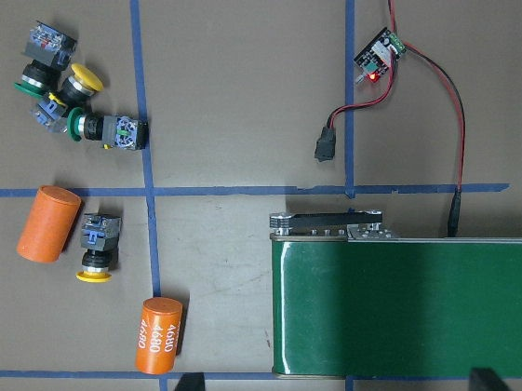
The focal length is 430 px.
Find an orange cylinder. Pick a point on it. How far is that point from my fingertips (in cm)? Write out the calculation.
Where the fingertips would meet: at (333, 379), depth ~ 16.0 cm
Orange cylinder: at (54, 208), depth ~ 48.7 cm
Forward = object depth - fingertip depth = 48.7 - 16.0 = 32.7 cm
Right of the fingertips ~ -29.0 cm
Down from the fingertips ~ -7.6 cm
Distance = sqrt(forward**2 + right**2 + down**2) = sqrt(32.7**2 + (-29.0)**2 + (-7.6)**2) = 44.4 cm
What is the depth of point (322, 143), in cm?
48.7
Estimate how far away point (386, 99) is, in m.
0.49
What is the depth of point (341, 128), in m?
0.50
